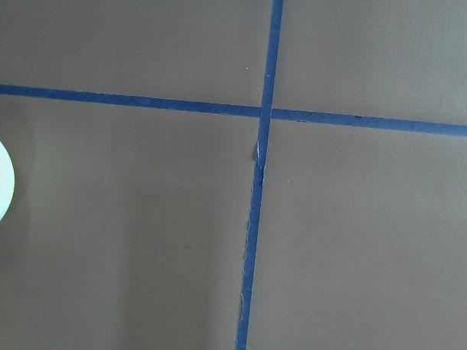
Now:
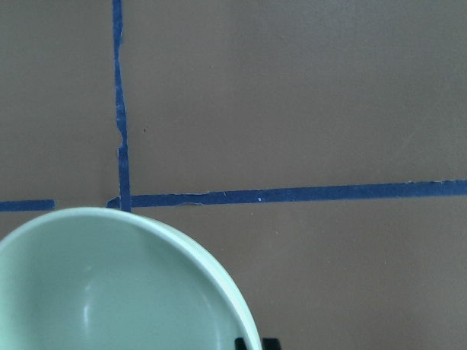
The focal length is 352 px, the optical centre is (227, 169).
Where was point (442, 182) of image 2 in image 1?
[99, 94]
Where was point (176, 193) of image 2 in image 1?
out of view
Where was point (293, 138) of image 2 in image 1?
[16, 50]
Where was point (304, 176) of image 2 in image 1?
[19, 78]
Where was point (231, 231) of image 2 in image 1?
out of view
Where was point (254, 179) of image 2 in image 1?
out of view
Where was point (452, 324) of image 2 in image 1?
[90, 184]
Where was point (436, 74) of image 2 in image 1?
[107, 24]
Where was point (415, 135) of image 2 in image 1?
[89, 62]
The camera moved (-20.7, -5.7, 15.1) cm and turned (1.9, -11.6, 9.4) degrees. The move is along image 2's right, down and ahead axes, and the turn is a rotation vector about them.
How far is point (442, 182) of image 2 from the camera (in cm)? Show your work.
In image 1: (99, 94)
Lens distortion: small
Corrected for the turn = (99, 94) rotated by (-1.9, 11.6, -9.4) degrees = (167, 125)
Disparity in x = 167 − 442 = -275 px
Pixels from centre = 167 − 227 = -60 px
Depth = (focal length × move right − pixels from centre × move ahead) ÷ disparity = (352 × (-20.7) − (-60) × 15.1) ÷ (-275) = (-7286.4 − (-906)) ÷ (-275) = -6380.4 ÷ (-275) = 23.2 cm
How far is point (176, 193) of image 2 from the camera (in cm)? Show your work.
In image 1: out of view, so can't triangulate
Estimated depth ≈ 28.2 cm
